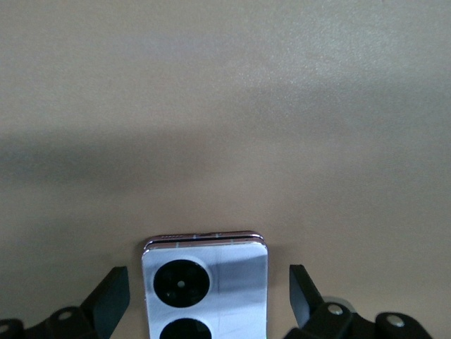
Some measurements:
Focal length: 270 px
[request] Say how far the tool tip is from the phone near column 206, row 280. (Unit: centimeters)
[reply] 0.9
